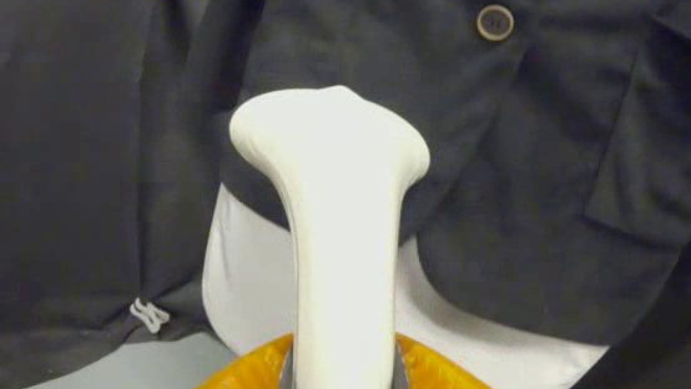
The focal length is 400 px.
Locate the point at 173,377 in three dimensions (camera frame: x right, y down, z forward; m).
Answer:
(-0.480, 0.592, 0.941)

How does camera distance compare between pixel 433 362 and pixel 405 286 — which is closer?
pixel 433 362

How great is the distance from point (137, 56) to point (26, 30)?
0.856ft

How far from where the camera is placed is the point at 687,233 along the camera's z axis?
0.18 m

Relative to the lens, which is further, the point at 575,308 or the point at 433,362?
the point at 575,308

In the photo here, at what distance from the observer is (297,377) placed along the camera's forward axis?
0.11 meters

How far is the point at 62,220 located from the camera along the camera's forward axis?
74.2cm

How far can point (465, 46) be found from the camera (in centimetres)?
20.7

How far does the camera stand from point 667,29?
6.50 inches

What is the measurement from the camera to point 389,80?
22.9 cm

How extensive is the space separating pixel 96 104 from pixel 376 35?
69.2 cm

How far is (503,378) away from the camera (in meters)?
0.24

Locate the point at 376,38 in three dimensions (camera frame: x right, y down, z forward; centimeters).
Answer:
(1.9, -11.0, 22.9)

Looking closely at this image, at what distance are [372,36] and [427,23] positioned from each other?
0.04 metres

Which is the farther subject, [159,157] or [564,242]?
[159,157]

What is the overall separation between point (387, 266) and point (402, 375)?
0.143 ft

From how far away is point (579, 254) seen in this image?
0.697ft

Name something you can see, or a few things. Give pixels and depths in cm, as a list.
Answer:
- steamer (339, 247): 13.2 cm
